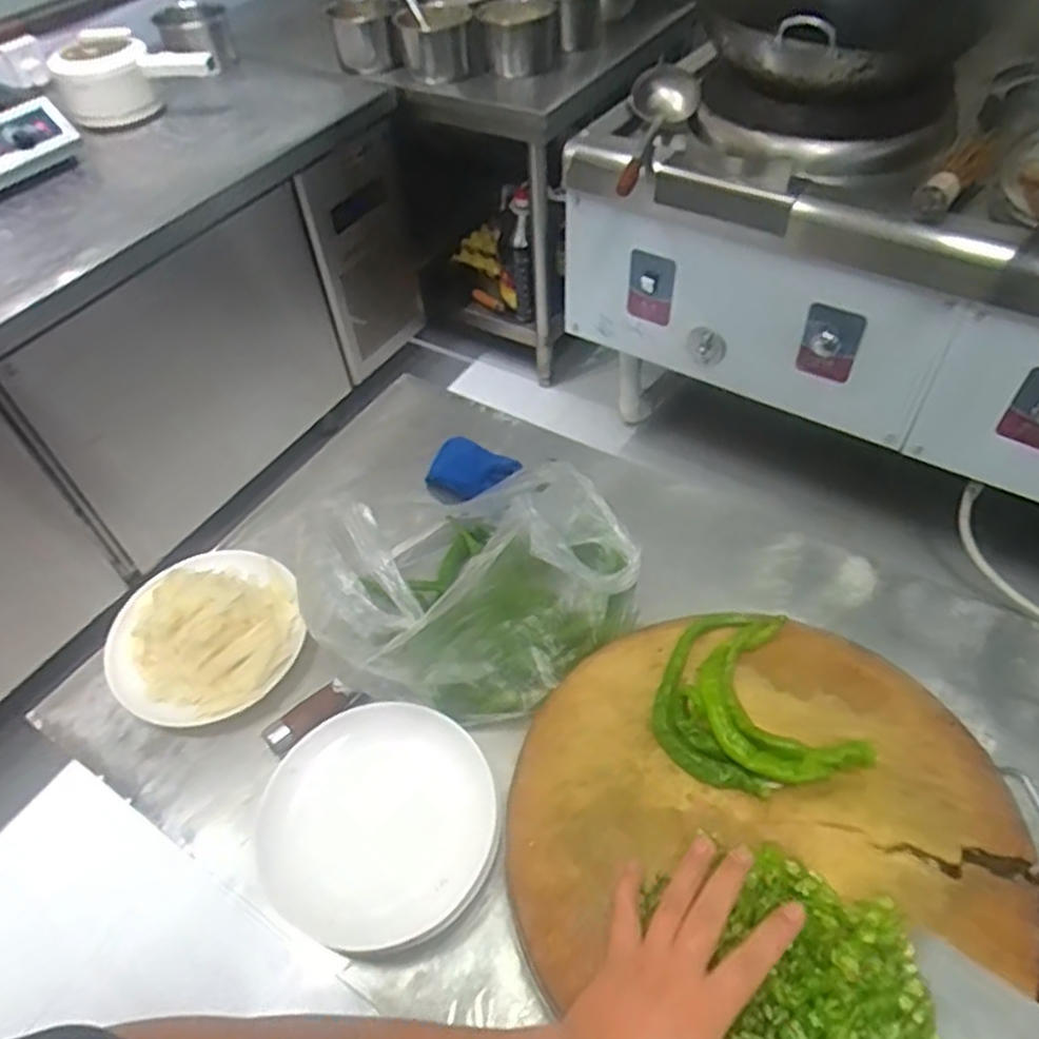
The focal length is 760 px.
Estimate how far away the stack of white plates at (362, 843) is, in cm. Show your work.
Opposite edges: (371, 702), (371, 955)
Real size ≈ 21.0 cm
Size in pixels = 955 − 702 = 253 px
Distance = focal length × real size ÷ size in pixels = 760 × 21.0 ÷ 253 = 63.1 cm
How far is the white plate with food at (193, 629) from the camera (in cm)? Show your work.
Opposite edges: (106, 639), (305, 639)
Real size ≈ 19.5 cm
Size in pixels = 305 − 106 = 199 px
Distance = focal length × real size ÷ size in pixels = 760 × 19.5 ÷ 199 = 74.5 cm
